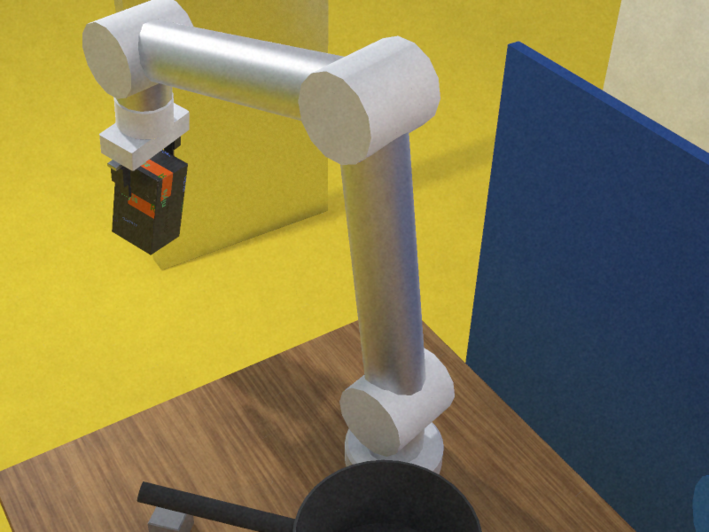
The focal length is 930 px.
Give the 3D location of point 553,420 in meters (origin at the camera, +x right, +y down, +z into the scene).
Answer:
(0.316, 0.246, 1.482)

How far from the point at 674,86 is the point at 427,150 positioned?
2.970ft

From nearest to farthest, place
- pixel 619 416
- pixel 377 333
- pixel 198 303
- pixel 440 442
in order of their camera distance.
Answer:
pixel 377 333 → pixel 440 442 → pixel 619 416 → pixel 198 303

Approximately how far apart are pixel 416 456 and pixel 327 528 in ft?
0.486

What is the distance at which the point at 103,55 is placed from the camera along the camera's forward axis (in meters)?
1.109

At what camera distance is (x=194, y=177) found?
2.651 meters

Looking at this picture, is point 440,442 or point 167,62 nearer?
point 167,62

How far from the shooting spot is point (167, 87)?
116.7 centimetres

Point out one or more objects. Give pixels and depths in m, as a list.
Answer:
- box [151,203]: 1.279 m

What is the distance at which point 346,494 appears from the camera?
3.510 feet

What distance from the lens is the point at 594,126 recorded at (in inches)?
46.50

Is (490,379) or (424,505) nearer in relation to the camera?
(424,505)

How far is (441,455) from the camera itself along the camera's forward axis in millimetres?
1167

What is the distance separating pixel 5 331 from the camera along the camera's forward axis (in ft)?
8.410

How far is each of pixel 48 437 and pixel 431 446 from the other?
4.601 feet

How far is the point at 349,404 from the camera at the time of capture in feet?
3.639

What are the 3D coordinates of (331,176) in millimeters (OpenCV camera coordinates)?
(-77, -307, 3183)

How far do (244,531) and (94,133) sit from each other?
2.523 meters
